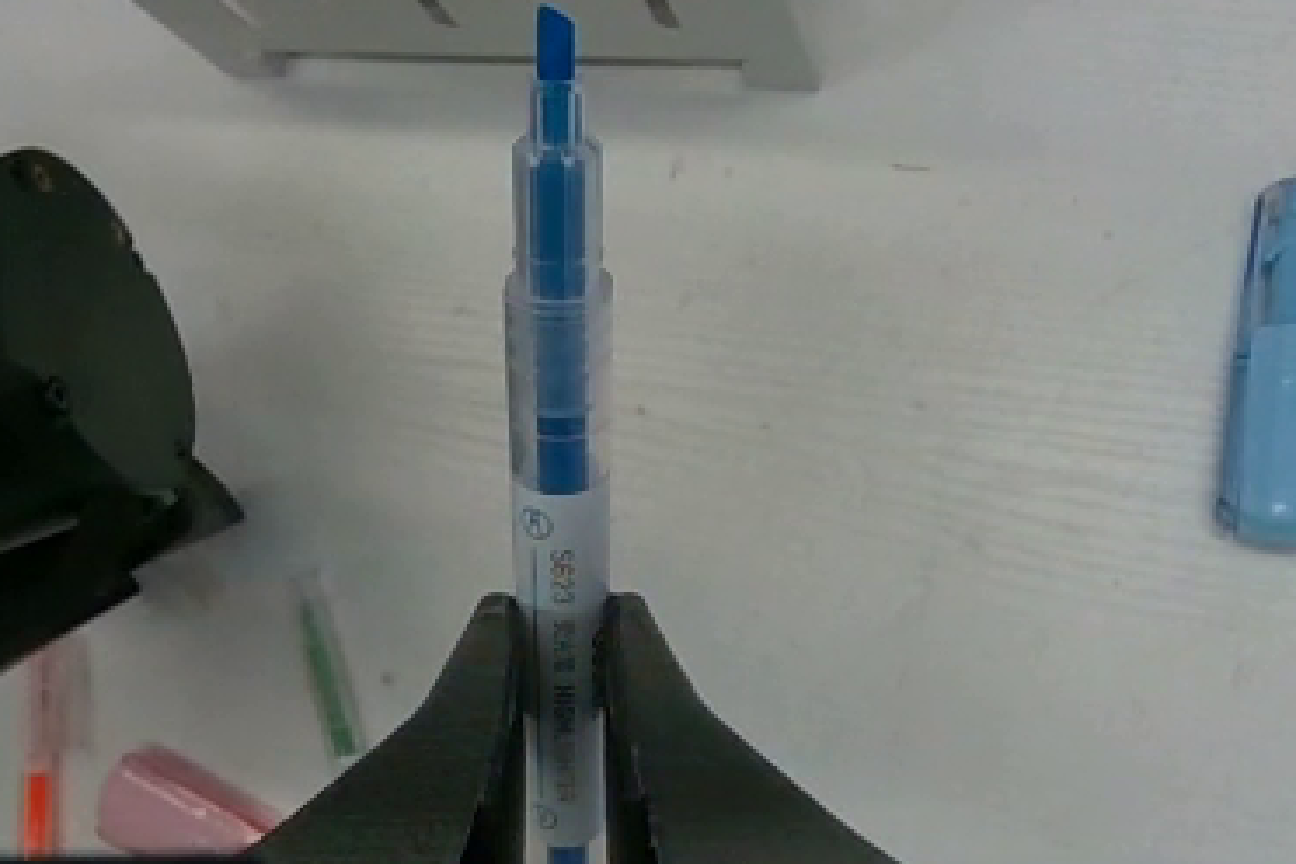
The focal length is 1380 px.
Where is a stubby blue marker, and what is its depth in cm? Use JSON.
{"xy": [1287, 364], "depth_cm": 30.6}
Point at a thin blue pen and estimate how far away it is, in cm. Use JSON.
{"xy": [555, 381], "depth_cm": 12.5}
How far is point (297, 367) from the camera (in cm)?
40.3
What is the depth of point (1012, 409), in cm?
33.5
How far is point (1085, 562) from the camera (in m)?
0.32
